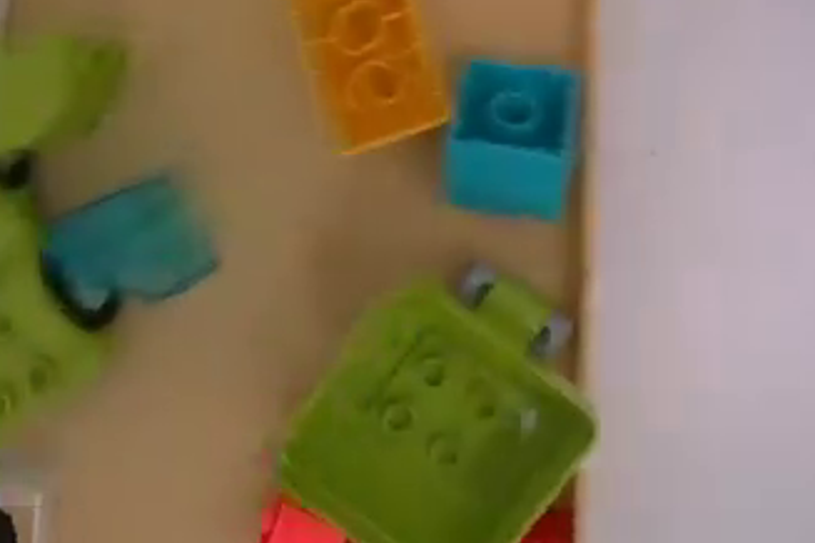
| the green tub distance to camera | 25.8 centimeters |
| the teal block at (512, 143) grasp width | 3.4 centimeters |
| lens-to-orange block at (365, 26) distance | 26.7 centimeters |
